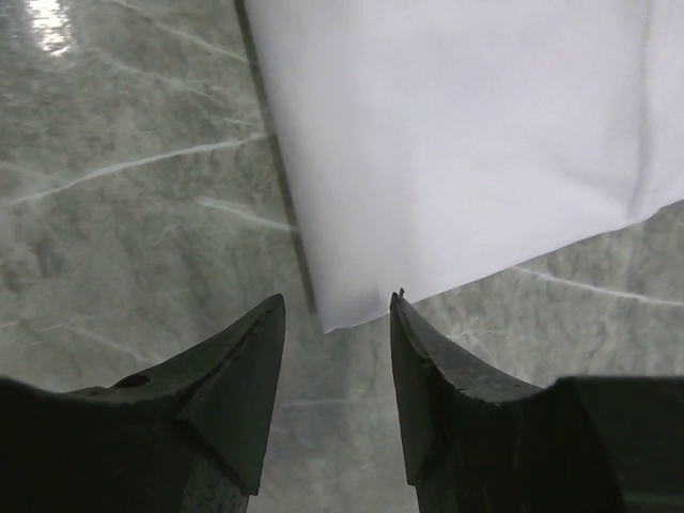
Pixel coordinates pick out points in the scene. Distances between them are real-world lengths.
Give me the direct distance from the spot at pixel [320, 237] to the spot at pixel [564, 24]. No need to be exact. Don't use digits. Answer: five inches
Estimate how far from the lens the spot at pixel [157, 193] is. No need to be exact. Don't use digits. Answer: five inches
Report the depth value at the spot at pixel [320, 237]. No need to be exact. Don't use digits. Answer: six inches
